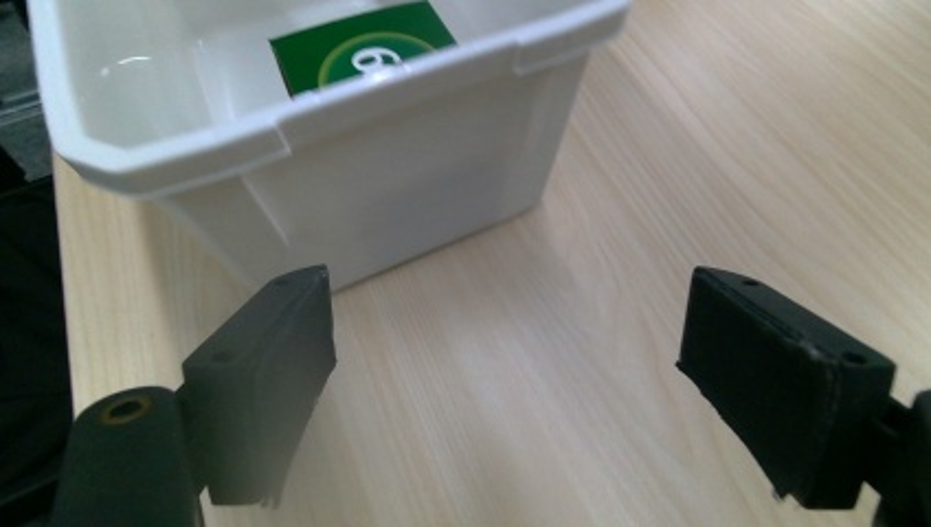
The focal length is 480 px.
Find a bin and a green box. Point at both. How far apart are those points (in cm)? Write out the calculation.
Bin: at (363, 165), depth ≈ 15.8 cm
Green box: at (363, 51), depth ≈ 20.2 cm
Difference in the image plane ≈ 5.8 cm
Depth difference = 20.2 - 15.8 = 4.4 cm
Distance = √(difference in the image plane² + depth difference²) = √(5.8² + 4.4²) = 7.3 cm
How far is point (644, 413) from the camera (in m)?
0.213
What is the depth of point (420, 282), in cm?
24.2
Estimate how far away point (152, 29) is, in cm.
24.9
